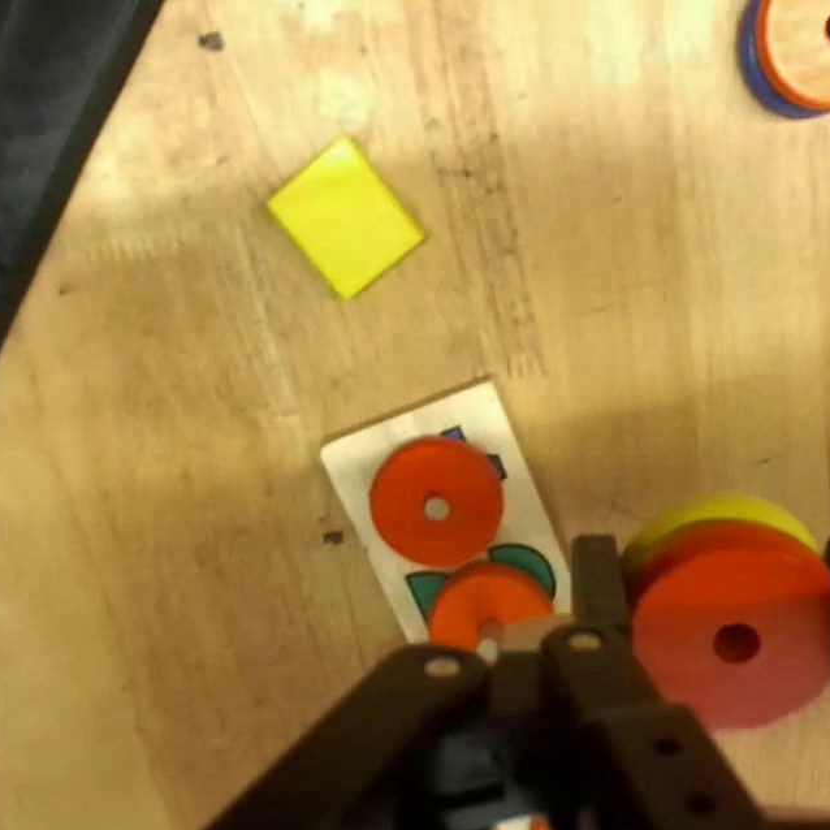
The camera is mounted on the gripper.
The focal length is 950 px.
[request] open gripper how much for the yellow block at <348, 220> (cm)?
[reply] ~3.3 cm
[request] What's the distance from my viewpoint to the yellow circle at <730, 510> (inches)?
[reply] ~6.3 in
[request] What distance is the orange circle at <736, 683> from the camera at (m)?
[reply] ~0.151 m
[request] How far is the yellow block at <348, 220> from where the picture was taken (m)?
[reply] ~0.253 m
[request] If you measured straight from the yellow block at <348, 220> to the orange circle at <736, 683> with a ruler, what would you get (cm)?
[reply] ~16.5 cm
